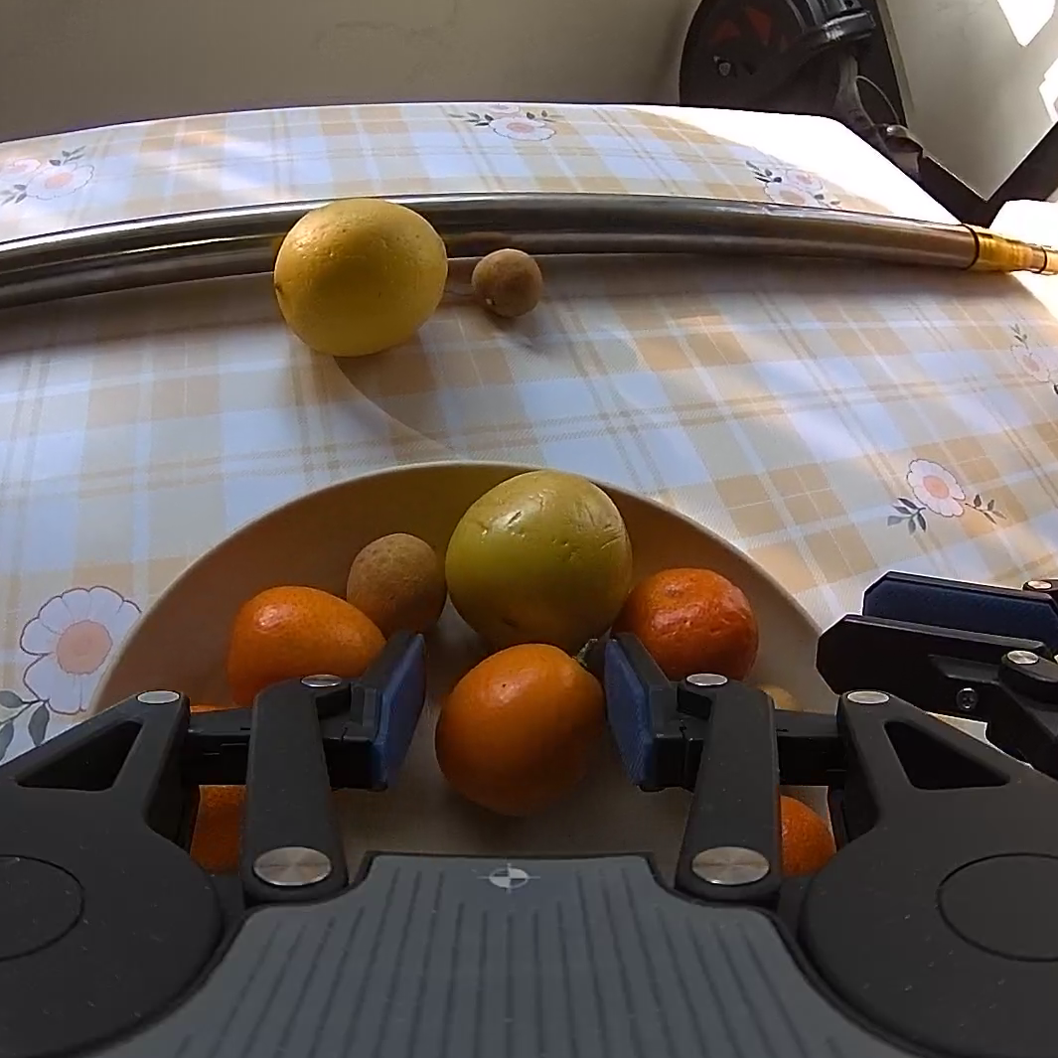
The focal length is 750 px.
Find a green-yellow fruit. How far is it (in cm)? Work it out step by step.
Location: (540, 561)
Endpoints: (444, 557), (633, 562)
Apparent size = √((633 − 444)² + (562 − 557)²) = 189 px
Real size ≈ 4.6 cm
Depth = focal length × real size ÷ apparent size = 750 × 4.6 ÷ 189 = 18.3 cm
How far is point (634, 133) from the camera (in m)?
0.44
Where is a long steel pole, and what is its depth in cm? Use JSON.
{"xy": [29, 268], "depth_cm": 24.2}
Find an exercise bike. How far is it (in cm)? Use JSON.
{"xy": [824, 30], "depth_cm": 92.5}
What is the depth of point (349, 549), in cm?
19.6
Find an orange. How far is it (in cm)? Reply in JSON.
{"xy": [521, 730], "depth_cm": 13.0}
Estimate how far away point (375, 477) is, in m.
0.20
